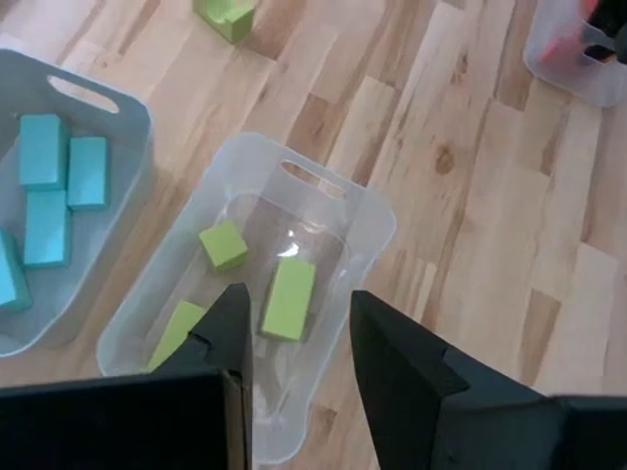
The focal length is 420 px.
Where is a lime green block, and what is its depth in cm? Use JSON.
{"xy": [226, 248], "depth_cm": 33.4}
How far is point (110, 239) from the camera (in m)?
0.310
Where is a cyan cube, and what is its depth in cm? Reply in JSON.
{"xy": [43, 131], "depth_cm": 34.0}
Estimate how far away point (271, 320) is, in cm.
32.2
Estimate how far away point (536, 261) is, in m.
0.410
